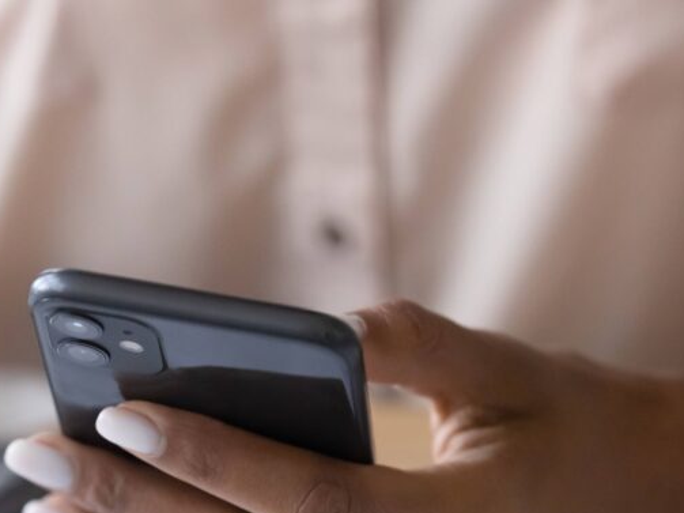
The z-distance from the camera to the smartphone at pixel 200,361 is 54.3 cm.
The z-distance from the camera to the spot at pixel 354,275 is 85.2 cm.
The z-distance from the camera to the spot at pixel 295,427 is 55.4 cm.
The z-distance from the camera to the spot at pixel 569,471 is 58.6 cm.
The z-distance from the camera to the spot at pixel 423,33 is 81.3 cm.
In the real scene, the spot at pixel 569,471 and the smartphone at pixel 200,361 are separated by 10.5 cm, point to point.
